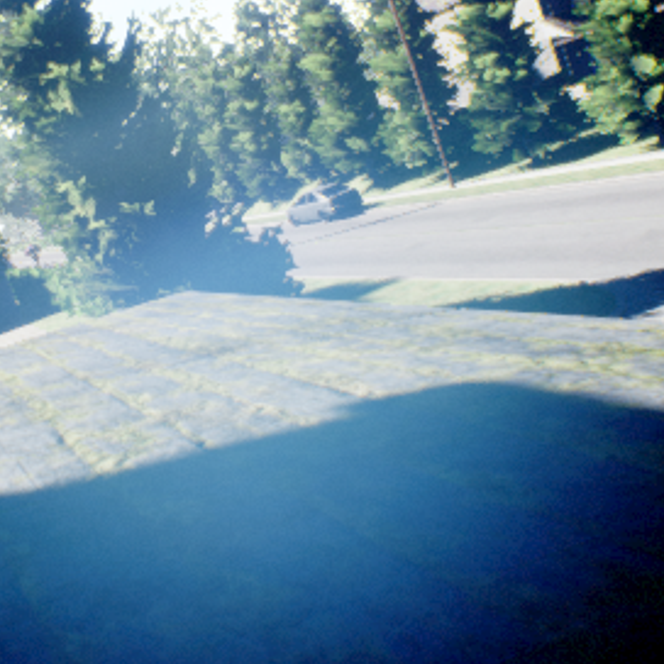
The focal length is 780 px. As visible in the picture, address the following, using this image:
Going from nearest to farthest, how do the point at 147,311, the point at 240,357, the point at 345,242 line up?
the point at 240,357 → the point at 147,311 → the point at 345,242

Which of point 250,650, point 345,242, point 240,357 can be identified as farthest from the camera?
point 345,242

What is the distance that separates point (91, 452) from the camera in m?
2.86

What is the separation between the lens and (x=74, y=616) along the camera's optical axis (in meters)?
1.66

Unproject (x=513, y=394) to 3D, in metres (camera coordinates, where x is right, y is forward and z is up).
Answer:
(0.63, 3.15, -0.20)

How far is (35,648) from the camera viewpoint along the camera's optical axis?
1544 millimetres

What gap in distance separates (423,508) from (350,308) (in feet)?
13.4

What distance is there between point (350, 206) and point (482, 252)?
1646 cm

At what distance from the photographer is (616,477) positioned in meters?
2.24

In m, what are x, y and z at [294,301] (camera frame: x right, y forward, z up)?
(-0.35, 7.14, 0.28)

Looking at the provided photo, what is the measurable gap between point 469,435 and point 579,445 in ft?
1.05

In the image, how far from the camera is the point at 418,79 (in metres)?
34.0

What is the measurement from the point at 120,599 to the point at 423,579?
2.05ft

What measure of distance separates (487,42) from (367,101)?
10.3 meters

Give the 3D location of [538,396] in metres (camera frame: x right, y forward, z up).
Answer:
(0.70, 3.08, -0.20)

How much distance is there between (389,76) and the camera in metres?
38.2

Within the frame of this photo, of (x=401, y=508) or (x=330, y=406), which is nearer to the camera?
(x=401, y=508)

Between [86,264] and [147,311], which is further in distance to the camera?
[86,264]

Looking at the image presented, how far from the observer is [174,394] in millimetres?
3725

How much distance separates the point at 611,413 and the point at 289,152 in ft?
152

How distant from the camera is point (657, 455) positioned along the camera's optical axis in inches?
93.6

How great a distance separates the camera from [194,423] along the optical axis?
3.14 m

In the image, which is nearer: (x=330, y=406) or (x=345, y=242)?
(x=330, y=406)
